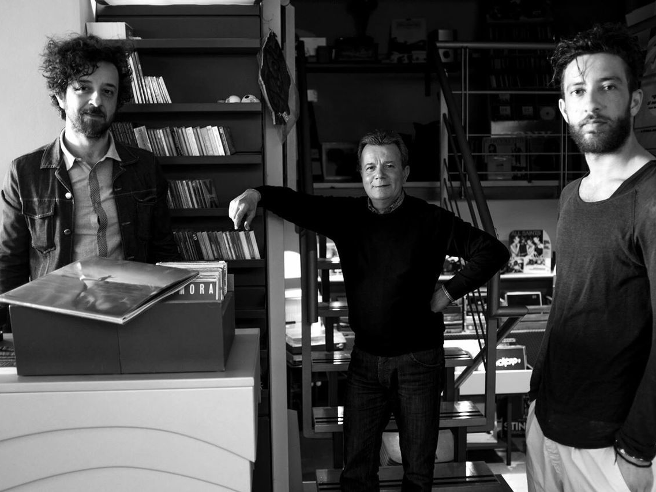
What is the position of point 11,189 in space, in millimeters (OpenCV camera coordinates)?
(-951, -170, 1941)

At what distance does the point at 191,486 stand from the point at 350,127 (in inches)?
190

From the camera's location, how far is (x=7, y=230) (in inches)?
76.0

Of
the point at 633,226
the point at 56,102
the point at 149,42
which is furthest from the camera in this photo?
the point at 149,42

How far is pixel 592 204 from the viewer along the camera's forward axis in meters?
1.55

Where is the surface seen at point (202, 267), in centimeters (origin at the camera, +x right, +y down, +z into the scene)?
(-26, 5, 133)

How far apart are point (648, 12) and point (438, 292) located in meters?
3.36

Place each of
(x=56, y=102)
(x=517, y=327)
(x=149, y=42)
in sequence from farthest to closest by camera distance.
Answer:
(x=517, y=327) > (x=149, y=42) > (x=56, y=102)

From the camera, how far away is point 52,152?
1964 millimetres

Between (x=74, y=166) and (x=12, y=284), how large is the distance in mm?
397

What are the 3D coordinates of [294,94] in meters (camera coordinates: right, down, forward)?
(-0.14, -0.65, 2.75)

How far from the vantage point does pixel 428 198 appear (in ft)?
17.9

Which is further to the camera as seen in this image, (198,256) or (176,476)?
(198,256)

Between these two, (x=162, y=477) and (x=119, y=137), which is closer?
(x=162, y=477)

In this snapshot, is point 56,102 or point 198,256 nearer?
point 56,102

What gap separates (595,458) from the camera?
5.03 feet

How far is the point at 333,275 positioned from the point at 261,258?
2856 millimetres

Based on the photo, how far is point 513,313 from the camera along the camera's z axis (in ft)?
9.19

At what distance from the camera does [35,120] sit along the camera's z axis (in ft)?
7.55

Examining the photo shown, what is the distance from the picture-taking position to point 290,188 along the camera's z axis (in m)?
2.43

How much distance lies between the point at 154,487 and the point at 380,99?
4.96 meters

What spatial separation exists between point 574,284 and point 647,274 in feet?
0.58

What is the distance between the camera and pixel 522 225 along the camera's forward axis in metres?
5.77
